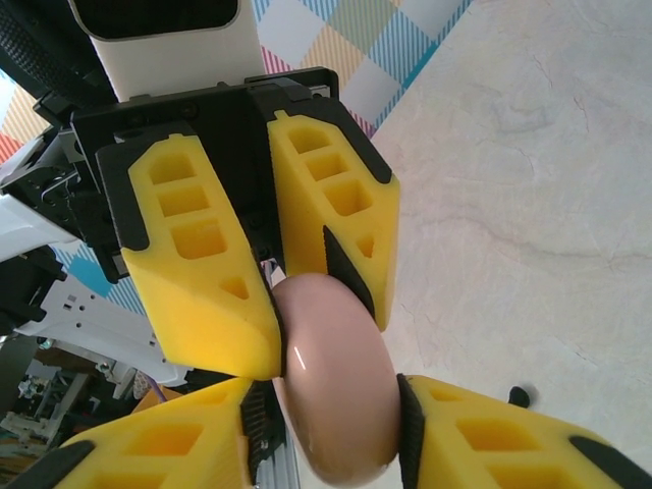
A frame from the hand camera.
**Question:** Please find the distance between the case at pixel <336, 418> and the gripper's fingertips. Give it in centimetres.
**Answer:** 1.7 cm

